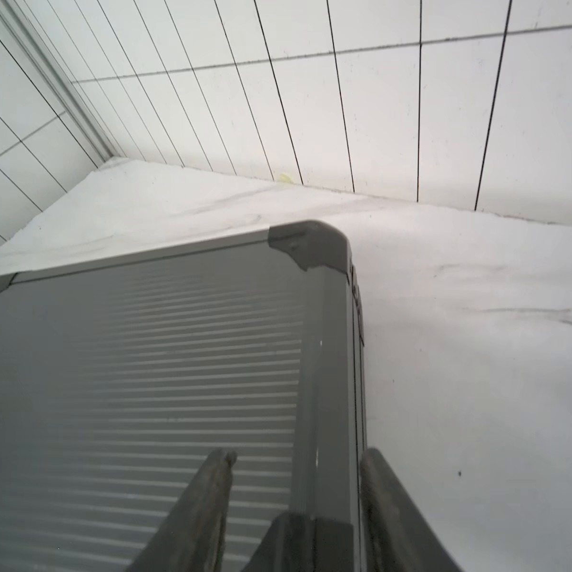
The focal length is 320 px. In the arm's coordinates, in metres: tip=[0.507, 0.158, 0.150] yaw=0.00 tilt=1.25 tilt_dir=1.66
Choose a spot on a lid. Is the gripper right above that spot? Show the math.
Lid: at (97, 372)
Going straight down, the gripper lands at: (357, 540)
Offset right in the picture ≈ -0.140 m
Offset up in the picture ≈ 0.070 m
Picture right, in the arm's axes = (cos(yaw), sin(yaw)) = (cos(0.00), sin(0.00)) = (1.000, 0.000)
Picture up, in the arm's axes = (-sin(yaw), cos(yaw)) = (0.000, 1.000)
Move = offset right * picture right + offset up * picture up = -0.140 * (1.000, 0.000) + 0.070 * (0.000, 1.000) = (-0.140, 0.070) m
Goal = tip + move = (0.507, 0.158) + (-0.140, 0.070) = (0.367, 0.228) m
Distance to move = sqrt((-0.140)^2 + 0.070^2) = 0.157 m
Lined up (within 0.02 m)? 0.157 >= 0.02, so no
